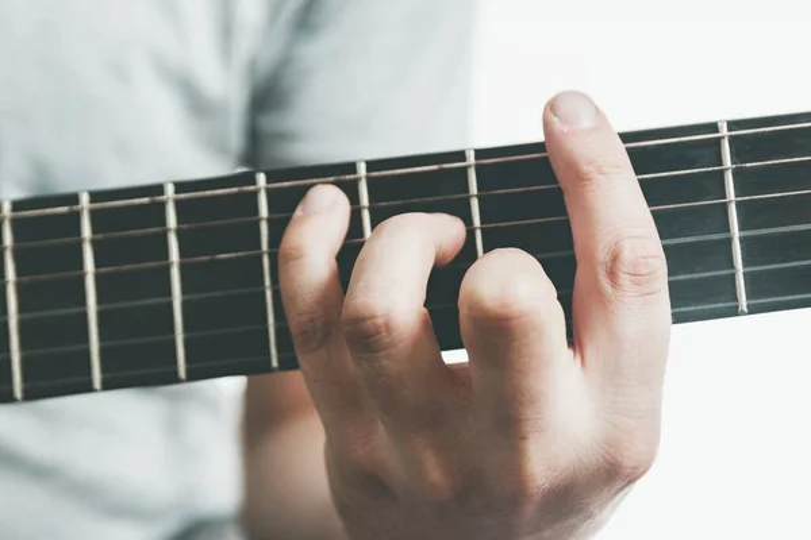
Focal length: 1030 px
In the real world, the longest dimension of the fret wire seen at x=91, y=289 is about 5.2 cm.
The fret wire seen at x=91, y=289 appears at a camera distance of 26.8 cm.
